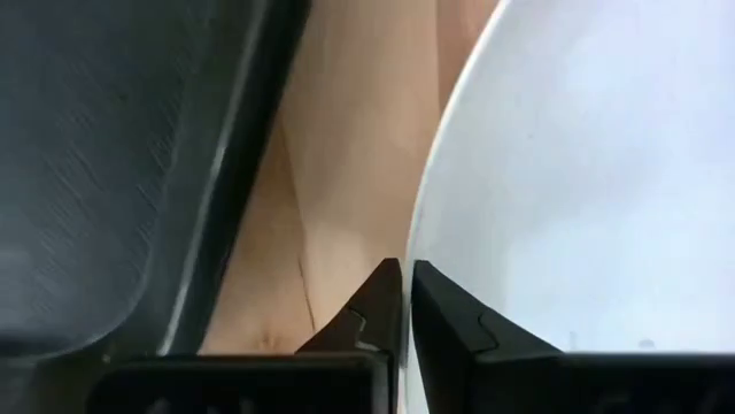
Looking at this photo, would you say pixel (333, 336) is nearer to the camera than pixel (474, 251)? Answer: yes
Quick sanity check: pixel (454, 392) more than 8 cm out from the camera? Answer: no
How much distance separates the camera from pixel (572, 236)? In cm, please. Digits only. Answer: 12.8
In this photo, does pixel (102, 363) lie less than 5.3 cm from the point the shot was taken from? Answer: no
What's the distance from my viewpoint to pixel (526, 85)? In cm, please. Digits only. Answer: 11.0
What's the distance between pixel (333, 336) and pixel (102, 363)? In cm, please. Digits only. Answer: 9.2
Estimate depth: pixel (612, 28). In cm, please. Digits only. Answer: 10.6
Roughly how far is pixel (572, 236) from pixel (474, 251) in the actual scene? In cm, please. Digits only. Answer: 3.7
